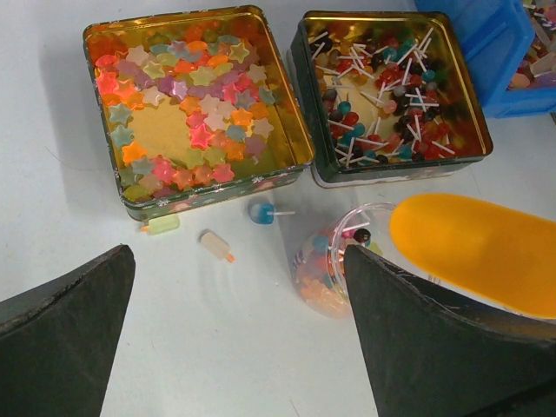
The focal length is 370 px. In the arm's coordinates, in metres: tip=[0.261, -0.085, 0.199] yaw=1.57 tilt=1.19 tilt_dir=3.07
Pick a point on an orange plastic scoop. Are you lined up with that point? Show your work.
Orange plastic scoop: at (502, 252)
Spot straight below the gripper: (203, 292)
Gap right in the picture ≈ 0.186 m
Gap up in the picture ≈ 0.016 m
Picture right, in the arm's axes = (cos(yaw), sin(yaw)) = (cos(1.57), sin(1.57)) = (0.001, 1.000)
Picture up, in the arm's axes = (-sin(yaw), cos(yaw)) = (-1.000, 0.001)
Move = gap right · picture right + gap up · picture up = 0.186 · (0.001, 1.000) + 0.016 · (-1.000, 0.001) = (-0.016, 0.186) m
Goal = tip + move = (0.261, -0.085) + (-0.016, 0.186) = (0.245, 0.101) m
Length of the move = √((-0.016)² + 0.186²) = 0.187 m
Lined up (within 0.02 m)? 0.187 ≥ 0.02, so no
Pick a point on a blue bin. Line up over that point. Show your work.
Blue bin: at (492, 25)
Spot straight below the gripper: (203, 292)
Gap right in the picture ≈ 0.268 m
Gap up in the picture ≈ 0.247 m
Picture right, in the arm's axes = (cos(yaw), sin(yaw)) = (cos(1.57), sin(1.57)) = (0.001, 1.000)
Picture up, in the arm's axes = (-sin(yaw), cos(yaw)) = (-1.000, 0.001)
Move = gap right · picture right + gap up · picture up = 0.268 · (0.001, 1.000) + 0.247 · (-1.000, 0.001) = (-0.247, 0.268) m
Goal = tip + move = (0.261, -0.085) + (-0.247, 0.268) = (0.014, 0.183) m
Length of the move = √((-0.247)² + 0.268²) = 0.364 m
Lined up already (within 0.02 m)? 0.364 ≥ 0.02, so no
